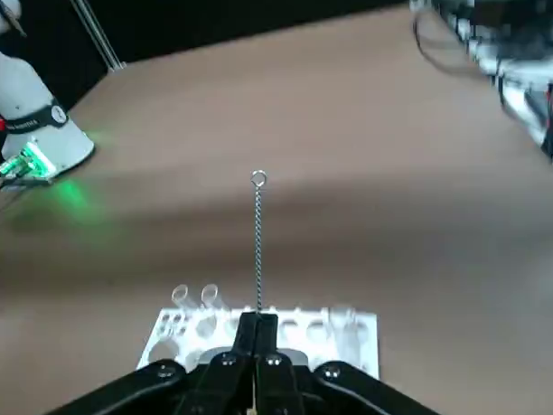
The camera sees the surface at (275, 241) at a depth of 53 centimetres.
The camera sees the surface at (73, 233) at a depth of 66 centimetres.
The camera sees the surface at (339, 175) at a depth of 61 centimetres.
